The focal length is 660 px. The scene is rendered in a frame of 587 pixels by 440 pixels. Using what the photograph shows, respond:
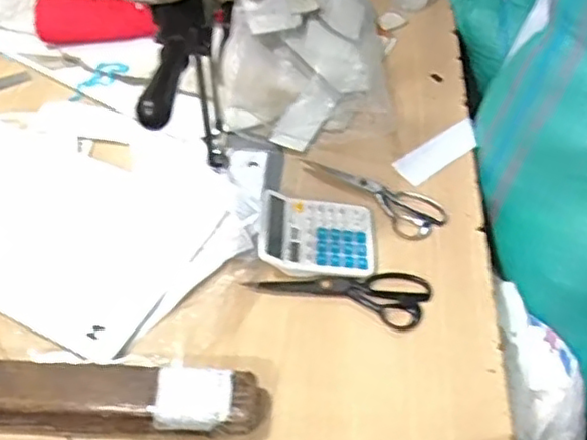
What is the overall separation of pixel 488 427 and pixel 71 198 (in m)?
0.61

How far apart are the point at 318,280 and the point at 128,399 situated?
259mm

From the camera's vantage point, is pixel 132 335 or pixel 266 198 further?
pixel 266 198

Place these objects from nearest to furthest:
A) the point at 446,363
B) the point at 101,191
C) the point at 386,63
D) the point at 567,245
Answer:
the point at 446,363 < the point at 567,245 < the point at 101,191 < the point at 386,63

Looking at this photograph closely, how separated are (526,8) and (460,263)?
59.7 centimetres

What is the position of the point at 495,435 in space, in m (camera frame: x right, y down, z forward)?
(0.209, 0.223, 0.676)

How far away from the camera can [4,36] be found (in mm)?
1154

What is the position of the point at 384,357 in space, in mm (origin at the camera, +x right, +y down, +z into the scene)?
(103, 155, 741)

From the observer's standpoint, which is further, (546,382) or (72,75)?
(72,75)

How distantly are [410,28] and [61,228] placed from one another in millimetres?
657

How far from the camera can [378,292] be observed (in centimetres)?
79.0

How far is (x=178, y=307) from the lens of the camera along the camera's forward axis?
30.87 inches

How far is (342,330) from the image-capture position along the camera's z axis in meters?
0.76

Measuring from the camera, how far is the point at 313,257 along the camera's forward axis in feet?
2.64

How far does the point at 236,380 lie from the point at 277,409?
0.206 ft

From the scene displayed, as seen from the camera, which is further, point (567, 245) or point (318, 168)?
point (318, 168)

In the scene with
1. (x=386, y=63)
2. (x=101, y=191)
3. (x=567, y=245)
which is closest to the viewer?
(x=567, y=245)

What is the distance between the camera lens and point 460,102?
1.04m

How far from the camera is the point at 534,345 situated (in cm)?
87.8

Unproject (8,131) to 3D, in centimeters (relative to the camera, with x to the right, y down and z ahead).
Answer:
(-42.5, -13.3, 98.2)

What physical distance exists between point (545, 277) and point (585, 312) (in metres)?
0.06

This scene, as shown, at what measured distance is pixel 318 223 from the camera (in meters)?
0.84

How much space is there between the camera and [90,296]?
785 millimetres
